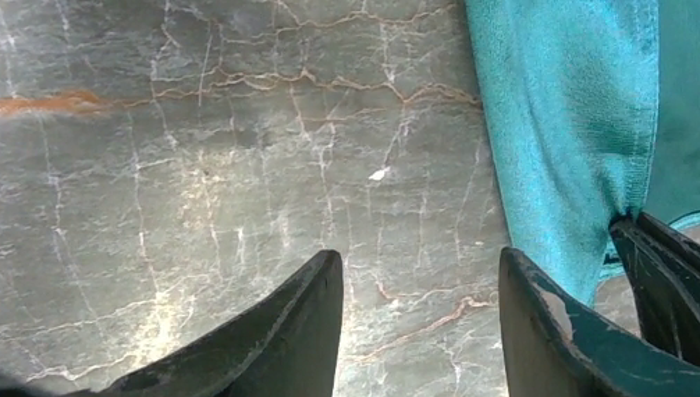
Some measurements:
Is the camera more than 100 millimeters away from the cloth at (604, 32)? Yep.
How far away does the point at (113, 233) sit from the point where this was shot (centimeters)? About 16.9 centimeters.
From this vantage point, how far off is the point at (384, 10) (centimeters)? About 16.2 centimeters.
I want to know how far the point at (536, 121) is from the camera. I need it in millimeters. About 199 millimeters.
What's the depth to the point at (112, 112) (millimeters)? About 151 millimeters.
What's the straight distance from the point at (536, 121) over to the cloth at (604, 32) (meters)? About 0.036 meters.
